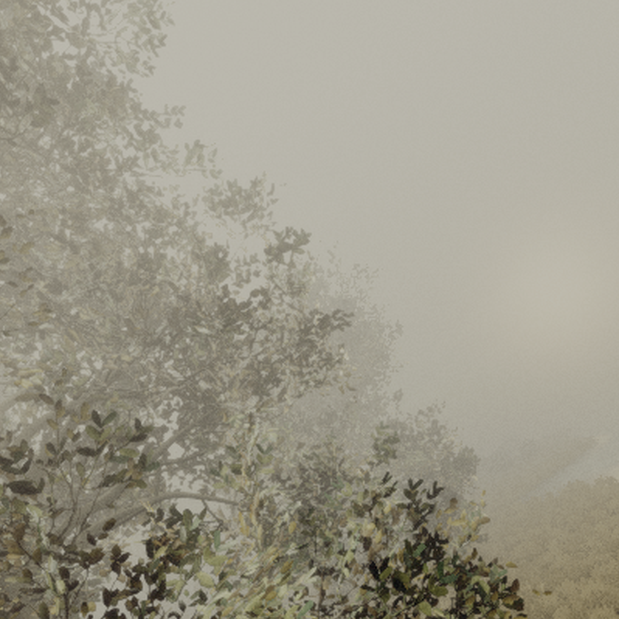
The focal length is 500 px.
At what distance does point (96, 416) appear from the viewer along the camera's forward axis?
198 inches

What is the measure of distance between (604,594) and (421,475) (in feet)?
30.5

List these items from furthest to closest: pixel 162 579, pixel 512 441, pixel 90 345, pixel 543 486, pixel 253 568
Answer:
pixel 512 441, pixel 543 486, pixel 90 345, pixel 253 568, pixel 162 579

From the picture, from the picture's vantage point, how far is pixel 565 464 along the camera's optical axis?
32.6 meters

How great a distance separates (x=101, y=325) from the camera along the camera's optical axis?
8.70 meters

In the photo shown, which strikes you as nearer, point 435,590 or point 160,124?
point 435,590

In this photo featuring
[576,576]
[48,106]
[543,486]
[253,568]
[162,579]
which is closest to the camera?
[162,579]

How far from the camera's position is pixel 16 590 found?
660 centimetres

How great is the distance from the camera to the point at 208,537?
5.89 m

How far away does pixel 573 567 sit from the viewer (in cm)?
1365

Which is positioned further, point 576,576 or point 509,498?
point 509,498

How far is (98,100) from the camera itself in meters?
8.14

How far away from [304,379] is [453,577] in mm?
5181

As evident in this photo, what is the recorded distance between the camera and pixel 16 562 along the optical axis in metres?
4.44

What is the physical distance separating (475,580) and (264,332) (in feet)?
55.5

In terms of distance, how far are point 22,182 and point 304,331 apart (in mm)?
5010

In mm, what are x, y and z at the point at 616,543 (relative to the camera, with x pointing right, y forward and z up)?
(8888, 12886, -6792)

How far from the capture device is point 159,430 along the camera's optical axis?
34.0 feet

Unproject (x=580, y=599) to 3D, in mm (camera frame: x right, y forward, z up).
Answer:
(6417, 10442, -6869)

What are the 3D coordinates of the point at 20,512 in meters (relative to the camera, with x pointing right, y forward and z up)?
(-2.65, 4.65, -1.92)

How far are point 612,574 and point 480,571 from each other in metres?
7.93

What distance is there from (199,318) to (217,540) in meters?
3.23

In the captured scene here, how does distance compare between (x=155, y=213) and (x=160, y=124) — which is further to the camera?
(x=160, y=124)
